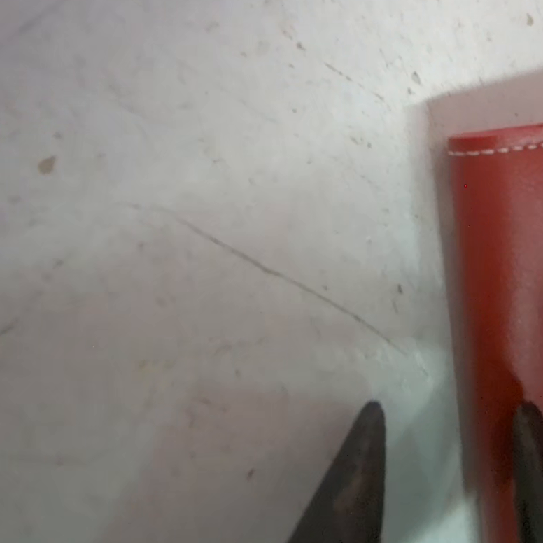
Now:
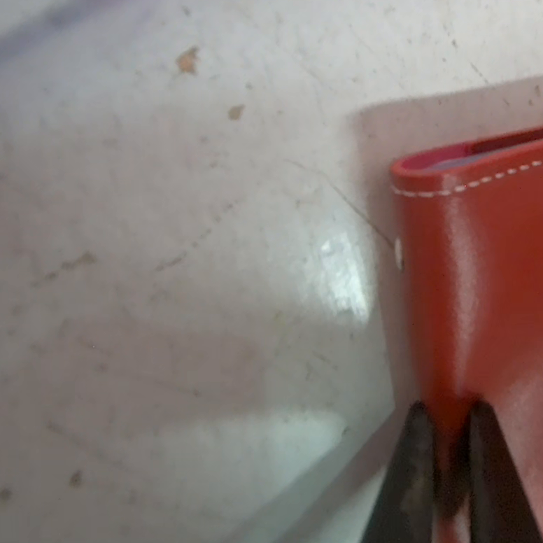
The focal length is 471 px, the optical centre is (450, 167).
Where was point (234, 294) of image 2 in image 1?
[85, 352]
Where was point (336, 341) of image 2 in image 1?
[220, 381]
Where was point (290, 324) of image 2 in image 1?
[161, 372]
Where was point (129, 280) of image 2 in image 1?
out of view
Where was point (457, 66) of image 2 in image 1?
[308, 69]
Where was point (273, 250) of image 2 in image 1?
[123, 299]
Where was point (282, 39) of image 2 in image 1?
[87, 80]
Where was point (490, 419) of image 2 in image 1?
on the gripper
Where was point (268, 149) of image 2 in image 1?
[94, 196]
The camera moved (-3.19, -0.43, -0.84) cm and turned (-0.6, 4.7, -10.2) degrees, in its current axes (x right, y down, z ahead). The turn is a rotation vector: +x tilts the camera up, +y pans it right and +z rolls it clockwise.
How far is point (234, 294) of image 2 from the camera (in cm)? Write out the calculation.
Same point in image 1: (85, 352)
Lens distortion: small, but non-square pixels can throw off triangulation
Depth ≈ 7.8 cm
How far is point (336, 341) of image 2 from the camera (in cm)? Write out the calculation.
Same point in image 1: (220, 381)
Lens distortion: small, but non-square pixels can throw off triangulation
Depth ≈ 8.9 cm
